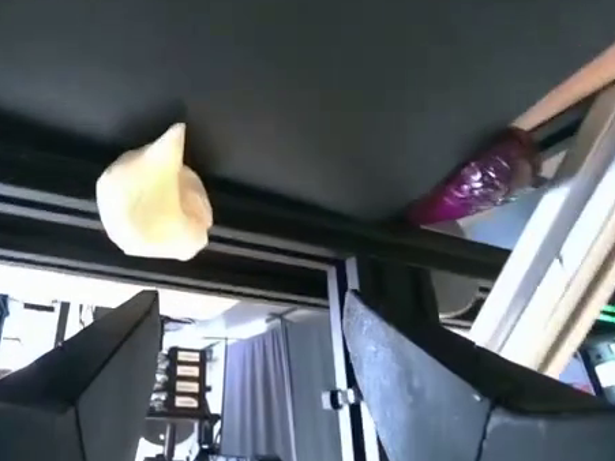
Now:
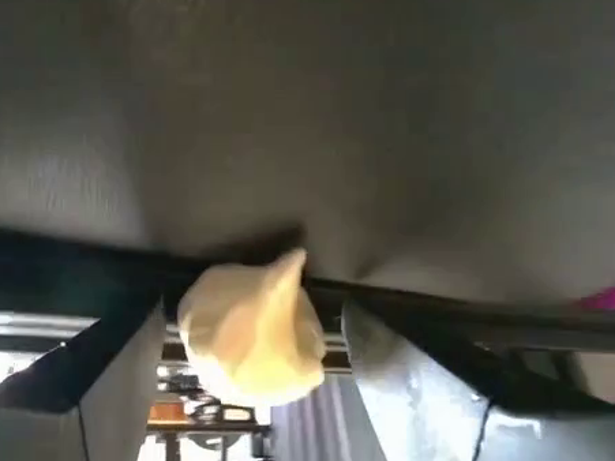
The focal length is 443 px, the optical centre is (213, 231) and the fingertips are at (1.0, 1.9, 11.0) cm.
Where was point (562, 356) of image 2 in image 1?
[417, 272]
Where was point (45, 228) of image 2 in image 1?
out of view
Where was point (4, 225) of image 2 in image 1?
out of view
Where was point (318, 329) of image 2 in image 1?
[206, 205]
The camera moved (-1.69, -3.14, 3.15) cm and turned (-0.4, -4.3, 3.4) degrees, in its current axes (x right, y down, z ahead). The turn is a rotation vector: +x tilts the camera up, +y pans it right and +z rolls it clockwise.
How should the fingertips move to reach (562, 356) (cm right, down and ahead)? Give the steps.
Match in image 1: (417, 272)
Lens distortion: small
Corrected for the turn = (417, 272) rotated by (0.4, 4.3, -3.4) degrees = (461, 257)
Parallax in x = 461 - 562 = -101 px
Pixels from centre = 461 - 213 = 248 px
Depth = (focal length * move right - pixels from centre * move ahead) / parallax = (443 * (-1.69) - 248 * 3.15) / (-101) = (-748.67 - 781.2) / (-101) = -1529.87 / (-101) = 15.1 cm
Right of the camera: about 12.1 cm
Down from the camera: about 4.3 cm
From the fingertips = (right, down, depth) - fingertips = (12.1, 4.3, 15.1) - (1.0, 1.9, 11.0) = (11.1, 2.4, 4.1) cm
Between the fingers? no
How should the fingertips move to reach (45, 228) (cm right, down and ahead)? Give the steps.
Match in image 1: out of view, so can't triangulate
Depth by eye: about 9.3 cm
Right of the camera = (x - centre x) * depth / focal length = (45 - 213) * 9.3 / 443 = -3.5 cm
Down from the camera = (y - centre y) * depth / focal length = (228 - 231) * 9.3 / 443 = -0.1 cm
From the fingertips = (right, down, depth) - fingertips = (-3.5, -0.1, 9.3) - (1.0, 1.9, 11.0) = (-4.5, -2.0, -1.7) cm
Between the fingers? no
